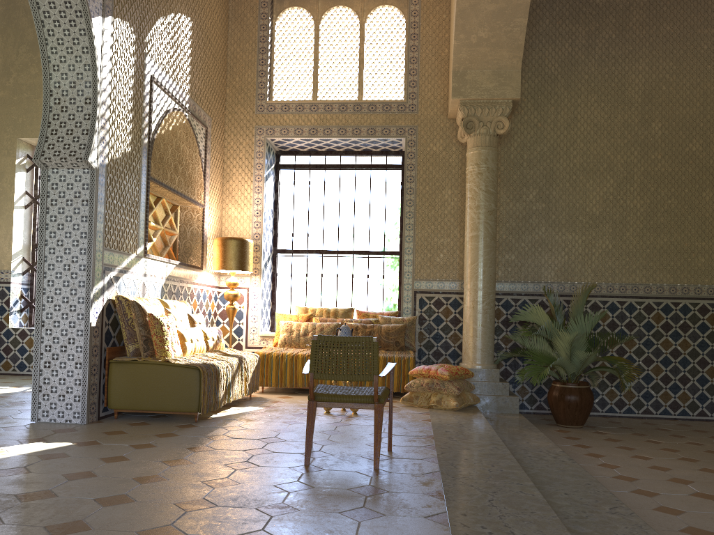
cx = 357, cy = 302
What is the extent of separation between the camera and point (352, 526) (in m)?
4.05

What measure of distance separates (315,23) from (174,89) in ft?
13.7

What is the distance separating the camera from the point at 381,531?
3.98m

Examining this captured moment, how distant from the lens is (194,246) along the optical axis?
1122 cm

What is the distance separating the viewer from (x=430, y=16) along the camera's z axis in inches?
482

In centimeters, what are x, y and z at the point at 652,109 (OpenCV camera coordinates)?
(565, -367, 1179)

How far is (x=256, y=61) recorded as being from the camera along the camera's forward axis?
12.5m

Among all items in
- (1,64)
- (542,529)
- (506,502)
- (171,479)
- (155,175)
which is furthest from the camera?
(1,64)

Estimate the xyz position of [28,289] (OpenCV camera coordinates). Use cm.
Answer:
(-717, -27, 1346)

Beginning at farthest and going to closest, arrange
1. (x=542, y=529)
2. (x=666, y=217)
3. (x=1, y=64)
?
(x=1, y=64)
(x=666, y=217)
(x=542, y=529)

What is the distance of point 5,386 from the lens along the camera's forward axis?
35.6ft

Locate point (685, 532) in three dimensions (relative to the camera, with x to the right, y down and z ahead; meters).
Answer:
(2.78, 1.95, 5.23)

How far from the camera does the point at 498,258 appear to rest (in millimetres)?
11965

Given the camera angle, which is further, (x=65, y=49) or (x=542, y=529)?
(x=65, y=49)

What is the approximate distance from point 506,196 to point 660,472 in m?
6.22

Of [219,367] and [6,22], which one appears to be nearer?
[219,367]

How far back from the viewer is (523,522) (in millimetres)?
4239

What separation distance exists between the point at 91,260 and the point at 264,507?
14.6ft

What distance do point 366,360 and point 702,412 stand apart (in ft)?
28.8

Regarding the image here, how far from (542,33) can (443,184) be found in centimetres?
352

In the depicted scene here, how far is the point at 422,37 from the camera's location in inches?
482

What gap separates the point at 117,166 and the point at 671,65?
10236mm

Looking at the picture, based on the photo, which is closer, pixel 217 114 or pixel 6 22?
pixel 217 114
